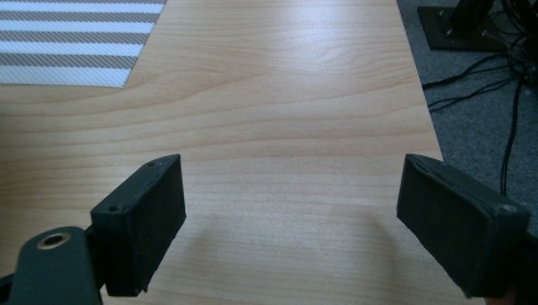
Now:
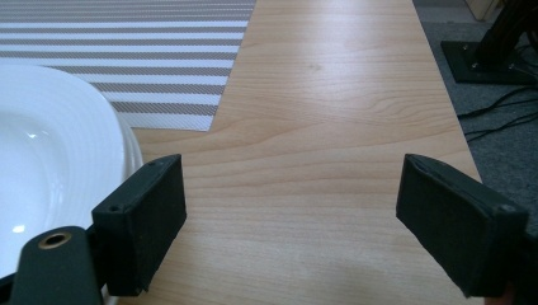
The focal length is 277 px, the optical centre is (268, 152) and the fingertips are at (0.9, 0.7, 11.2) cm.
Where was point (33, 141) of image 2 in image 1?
out of view
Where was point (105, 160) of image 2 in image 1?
out of view
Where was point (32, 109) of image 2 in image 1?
out of view
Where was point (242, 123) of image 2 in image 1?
[165, 77]
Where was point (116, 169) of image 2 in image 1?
out of view
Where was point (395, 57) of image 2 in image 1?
[352, 2]
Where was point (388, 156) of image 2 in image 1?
[334, 112]
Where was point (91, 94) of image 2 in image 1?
out of view
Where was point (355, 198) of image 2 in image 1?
[290, 162]
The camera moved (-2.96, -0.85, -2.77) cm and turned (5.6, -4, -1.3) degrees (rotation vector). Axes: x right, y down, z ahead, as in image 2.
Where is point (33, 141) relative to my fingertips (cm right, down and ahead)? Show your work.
Match in image 1: out of view, so can't triangulate
Depth by eye ≈ 14.3 cm
Right of the camera ≈ -12.3 cm
Down from the camera ≈ -0.6 cm
Offset = (right, down, depth) - fingertips = (-12.3, -0.6, 14.3) - (0.9, 0.7, 11.2) = (-13.2, -1.3, 3.1) cm
Would closing now pinch that exact spot? no
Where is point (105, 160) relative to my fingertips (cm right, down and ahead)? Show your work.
Match in image 1: out of view, so can't triangulate
Depth by eye ≈ 12.1 cm
Right of the camera = (x - centre x) * depth / focal length = (105 - 268) * 12.1 / 277 = -7.1 cm
Down from the camera = (y - centre y) * depth / focal length = (160 - 152) * 12.1 / 277 = 0.3 cm
Offset = (right, down, depth) - fingertips = (-7.1, 0.3, 12.1) - (0.9, 0.7, 11.2) = (-8.0, -0.4, 0.9) cm
Would closing now pinch that exact spot? no
